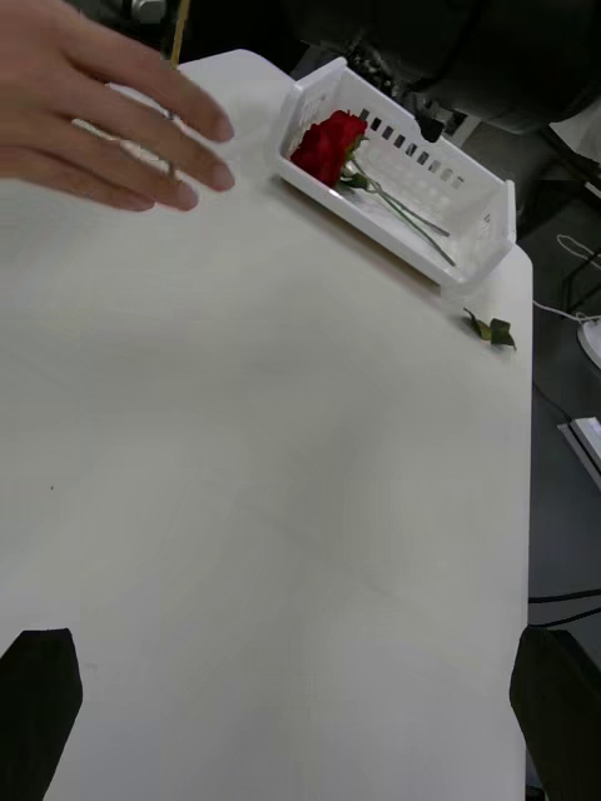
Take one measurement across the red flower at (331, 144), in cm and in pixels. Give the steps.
True size ≈ 6.6 cm
Edge pixels: (308, 130), (347, 154)
Apparent size = sqrt((347 - 308)^2 + (154 - 130)^2) = 46 px
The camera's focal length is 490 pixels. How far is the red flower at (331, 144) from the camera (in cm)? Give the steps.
Distance = focal length * true size / apparent size = 490 * 6.6 / 46 = 70.3 cm
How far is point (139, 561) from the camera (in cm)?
33.0
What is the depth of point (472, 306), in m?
0.770
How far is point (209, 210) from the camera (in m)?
0.595
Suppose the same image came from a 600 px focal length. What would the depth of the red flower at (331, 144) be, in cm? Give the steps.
Distance = focal length * true size / apparent size = 600 * 6.6 / 46 = 86.1 cm
